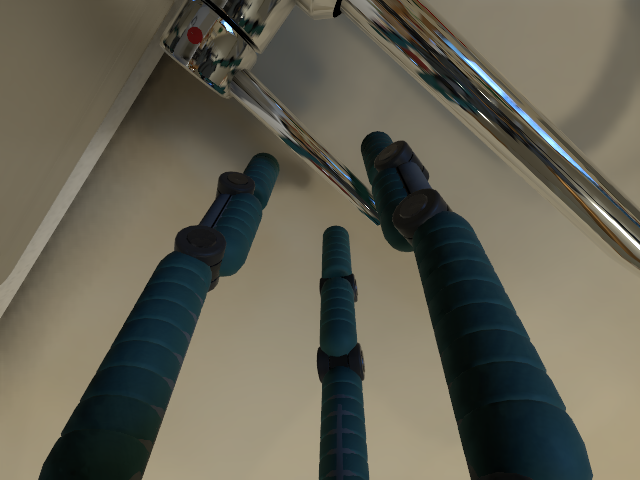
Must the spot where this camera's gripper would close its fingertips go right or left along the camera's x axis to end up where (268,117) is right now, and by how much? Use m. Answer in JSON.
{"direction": "left", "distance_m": 0.025}

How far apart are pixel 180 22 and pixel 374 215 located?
0.108m

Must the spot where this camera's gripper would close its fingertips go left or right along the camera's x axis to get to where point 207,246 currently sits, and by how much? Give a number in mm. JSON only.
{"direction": "left", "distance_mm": 36}

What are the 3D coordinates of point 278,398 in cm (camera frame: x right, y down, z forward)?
(-3.6, 13.7, 27.9)

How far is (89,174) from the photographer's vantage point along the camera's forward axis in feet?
0.771

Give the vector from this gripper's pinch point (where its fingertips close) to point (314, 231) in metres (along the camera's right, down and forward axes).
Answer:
(-0.007, 0.016, 0.078)

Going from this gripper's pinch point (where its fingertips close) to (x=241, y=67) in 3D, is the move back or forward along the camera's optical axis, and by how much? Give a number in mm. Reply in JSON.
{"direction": "back", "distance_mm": 32}

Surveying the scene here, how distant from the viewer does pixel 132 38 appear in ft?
0.548

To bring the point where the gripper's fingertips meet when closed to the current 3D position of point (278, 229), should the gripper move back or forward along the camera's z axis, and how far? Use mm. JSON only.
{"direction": "forward", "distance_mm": 78}

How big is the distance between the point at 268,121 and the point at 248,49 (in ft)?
0.092

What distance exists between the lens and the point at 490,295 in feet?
0.198

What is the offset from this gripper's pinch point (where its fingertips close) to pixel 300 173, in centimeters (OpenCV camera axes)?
(-1.7, -2.6, 6.8)

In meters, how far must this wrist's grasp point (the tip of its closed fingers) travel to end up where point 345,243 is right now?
0.030

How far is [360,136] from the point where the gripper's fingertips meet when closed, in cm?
8.4

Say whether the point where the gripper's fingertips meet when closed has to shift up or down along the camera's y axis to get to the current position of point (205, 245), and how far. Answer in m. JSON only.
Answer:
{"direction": "down", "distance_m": 0.024}

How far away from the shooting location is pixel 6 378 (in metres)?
0.276

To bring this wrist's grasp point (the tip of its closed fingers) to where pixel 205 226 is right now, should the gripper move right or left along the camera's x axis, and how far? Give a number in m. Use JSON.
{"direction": "left", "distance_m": 0.039}

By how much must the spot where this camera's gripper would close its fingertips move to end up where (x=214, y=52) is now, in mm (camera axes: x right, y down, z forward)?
(-43, -50, -42)

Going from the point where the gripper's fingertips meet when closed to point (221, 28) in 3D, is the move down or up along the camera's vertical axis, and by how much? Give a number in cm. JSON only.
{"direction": "up", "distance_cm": 5.7}
